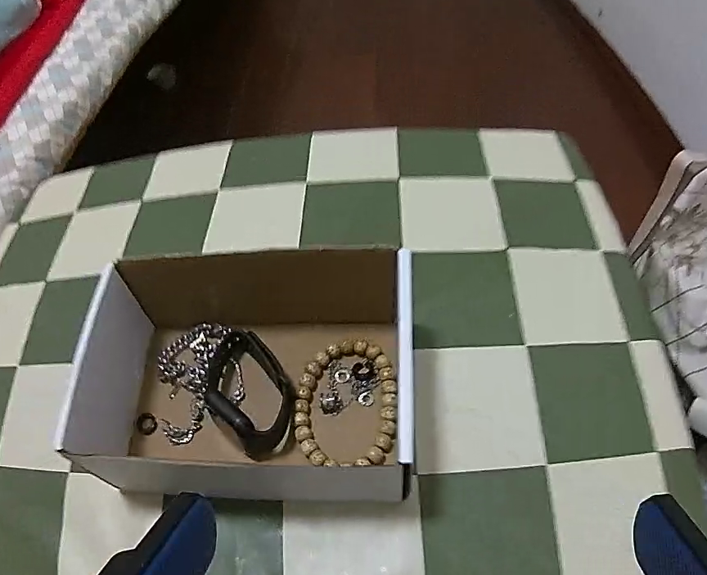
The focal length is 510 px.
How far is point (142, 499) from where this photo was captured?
0.259 m

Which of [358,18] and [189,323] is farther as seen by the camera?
[358,18]

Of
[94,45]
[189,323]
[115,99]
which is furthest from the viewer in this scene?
[115,99]

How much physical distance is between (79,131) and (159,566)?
678 millimetres

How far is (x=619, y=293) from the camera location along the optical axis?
31.9cm

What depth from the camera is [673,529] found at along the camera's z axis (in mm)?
79

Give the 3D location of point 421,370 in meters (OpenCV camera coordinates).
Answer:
(0.040, 0.049, 0.296)

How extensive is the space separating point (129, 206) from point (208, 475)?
27.9 cm

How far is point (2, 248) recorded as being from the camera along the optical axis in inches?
15.75

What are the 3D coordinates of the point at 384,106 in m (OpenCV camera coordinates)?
(0.065, -0.450, 1.201)

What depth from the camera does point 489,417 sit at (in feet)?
0.900

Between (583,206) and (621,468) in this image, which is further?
(583,206)

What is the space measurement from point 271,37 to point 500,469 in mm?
1600

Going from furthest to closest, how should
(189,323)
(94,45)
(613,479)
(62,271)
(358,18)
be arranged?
(358,18)
(94,45)
(62,271)
(189,323)
(613,479)

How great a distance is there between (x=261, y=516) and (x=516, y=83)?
132.3 centimetres

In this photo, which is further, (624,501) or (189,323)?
(189,323)

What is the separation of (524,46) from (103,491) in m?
1.605

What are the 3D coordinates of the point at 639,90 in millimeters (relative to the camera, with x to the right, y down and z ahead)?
(749, -567, 1144)

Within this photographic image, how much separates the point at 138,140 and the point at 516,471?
1.256m

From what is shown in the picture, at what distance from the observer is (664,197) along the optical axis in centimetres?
63.8

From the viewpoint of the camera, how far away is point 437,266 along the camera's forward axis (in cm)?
34.1

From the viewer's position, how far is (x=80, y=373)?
0.771 ft

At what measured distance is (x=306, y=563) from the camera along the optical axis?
0.764 feet
